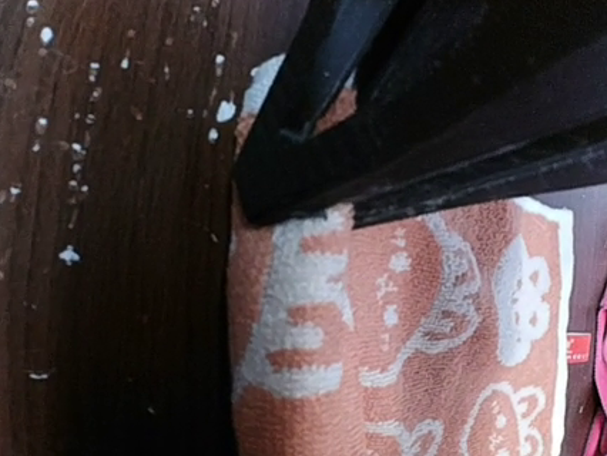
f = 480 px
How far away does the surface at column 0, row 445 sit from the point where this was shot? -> roughly 2.7 inches
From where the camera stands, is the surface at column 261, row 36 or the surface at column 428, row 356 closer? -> the surface at column 261, row 36
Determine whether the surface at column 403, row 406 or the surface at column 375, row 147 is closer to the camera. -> the surface at column 375, row 147
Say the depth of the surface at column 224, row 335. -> roughly 4.1 inches
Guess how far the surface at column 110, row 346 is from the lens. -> roughly 3.4 inches
